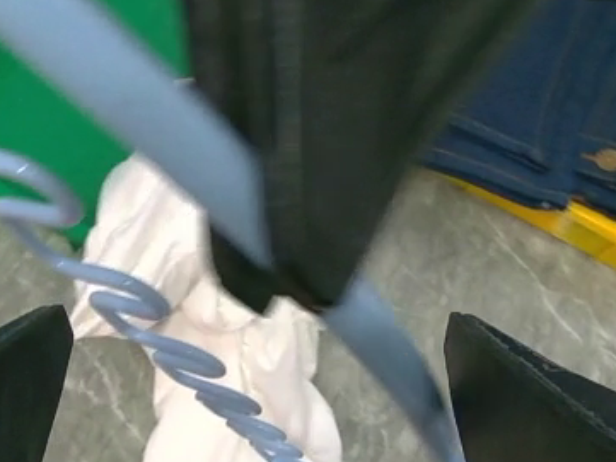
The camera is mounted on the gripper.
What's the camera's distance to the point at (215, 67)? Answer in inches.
4 inches
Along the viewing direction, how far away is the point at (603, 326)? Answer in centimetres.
56 centimetres
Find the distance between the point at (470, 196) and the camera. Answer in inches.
23 inches
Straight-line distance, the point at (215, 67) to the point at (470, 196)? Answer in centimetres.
52 centimetres
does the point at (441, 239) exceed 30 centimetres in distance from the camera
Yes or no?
yes
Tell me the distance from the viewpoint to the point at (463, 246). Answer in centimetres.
57 centimetres
